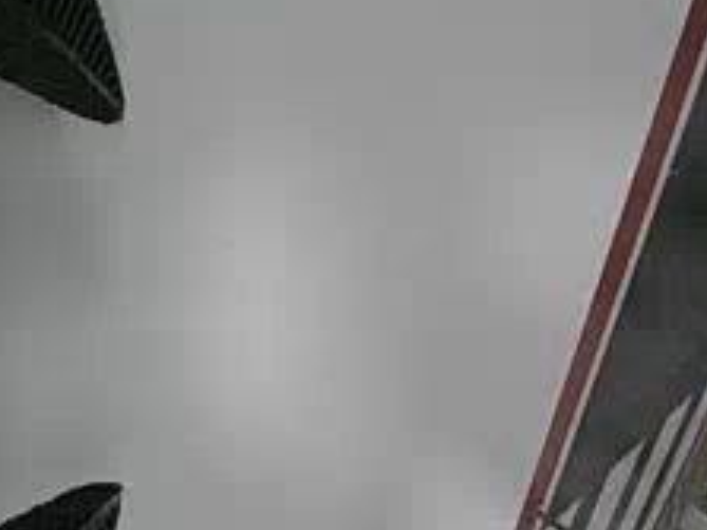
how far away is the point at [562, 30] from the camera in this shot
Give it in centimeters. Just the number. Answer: 33.5
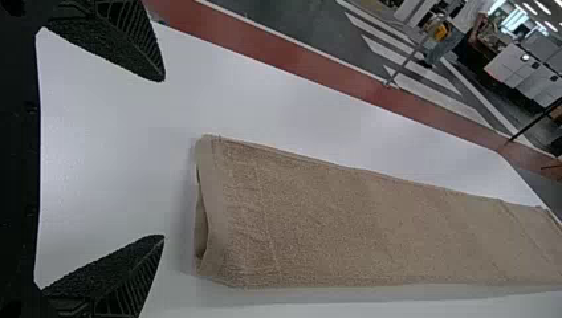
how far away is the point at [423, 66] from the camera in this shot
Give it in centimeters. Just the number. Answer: 515.9
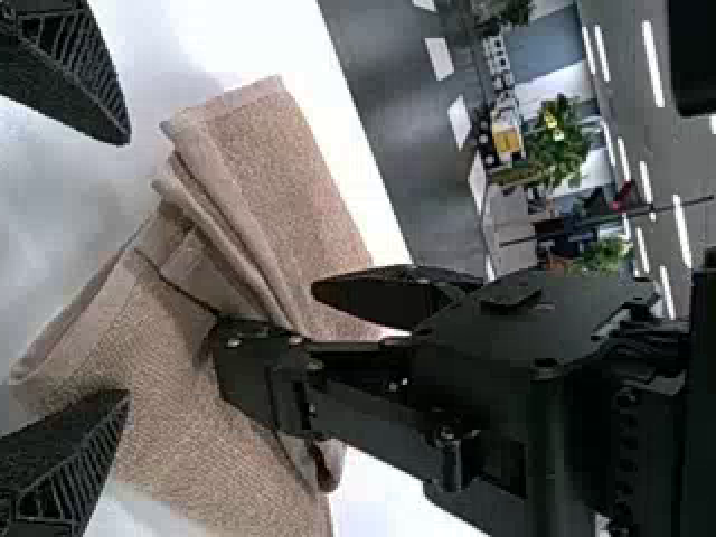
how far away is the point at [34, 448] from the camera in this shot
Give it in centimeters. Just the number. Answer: 13.8
